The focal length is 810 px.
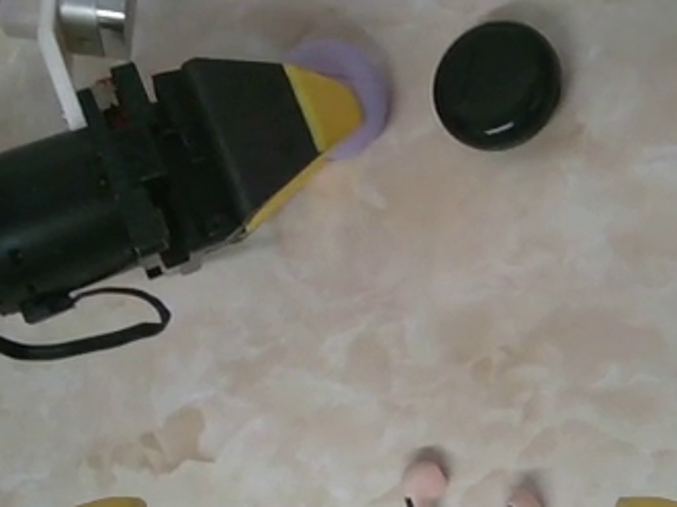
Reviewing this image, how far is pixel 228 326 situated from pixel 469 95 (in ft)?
0.494

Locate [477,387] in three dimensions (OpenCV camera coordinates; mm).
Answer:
(52, 50, 299)

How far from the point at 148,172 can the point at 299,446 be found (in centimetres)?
13.7

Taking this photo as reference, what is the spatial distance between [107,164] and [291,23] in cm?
14.5

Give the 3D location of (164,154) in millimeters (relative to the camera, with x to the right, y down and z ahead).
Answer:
(-57, -33, 268)

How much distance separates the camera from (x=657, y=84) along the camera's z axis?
0.278 m

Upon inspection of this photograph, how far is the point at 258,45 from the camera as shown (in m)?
0.380

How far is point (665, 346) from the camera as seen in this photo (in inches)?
10.44

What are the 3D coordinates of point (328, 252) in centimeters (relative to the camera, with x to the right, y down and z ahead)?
(-0.4, -0.1, 34.3)

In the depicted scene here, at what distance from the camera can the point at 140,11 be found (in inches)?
16.86

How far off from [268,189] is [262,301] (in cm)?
9.2

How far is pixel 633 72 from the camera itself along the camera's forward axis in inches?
11.17

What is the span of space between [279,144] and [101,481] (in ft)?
0.682

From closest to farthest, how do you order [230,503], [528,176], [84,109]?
[84,109], [528,176], [230,503]

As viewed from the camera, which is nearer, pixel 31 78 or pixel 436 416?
pixel 436 416

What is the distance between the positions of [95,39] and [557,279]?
0.610 feet

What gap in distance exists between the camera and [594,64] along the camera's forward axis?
0.292 m

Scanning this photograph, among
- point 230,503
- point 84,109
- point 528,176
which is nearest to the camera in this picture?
point 84,109

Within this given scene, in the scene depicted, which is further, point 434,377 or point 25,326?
point 25,326

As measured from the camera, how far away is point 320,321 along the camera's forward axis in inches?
13.37

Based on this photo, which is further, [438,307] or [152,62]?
[152,62]

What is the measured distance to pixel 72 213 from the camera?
0.872ft

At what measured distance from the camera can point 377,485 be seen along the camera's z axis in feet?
1.033
